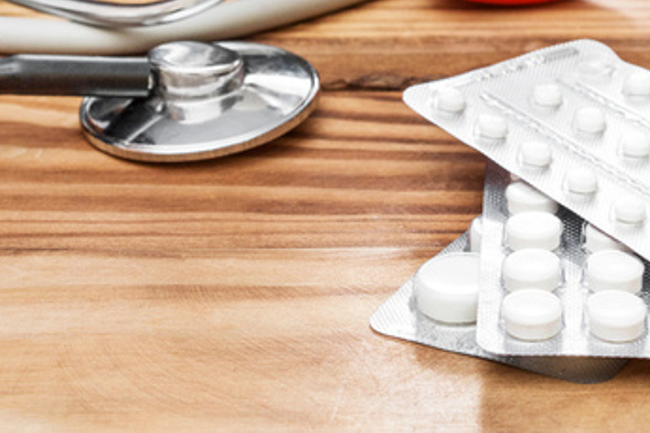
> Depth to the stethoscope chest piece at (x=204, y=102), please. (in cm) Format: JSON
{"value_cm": 38.9}
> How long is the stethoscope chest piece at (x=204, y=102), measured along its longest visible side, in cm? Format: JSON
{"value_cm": 4.6}
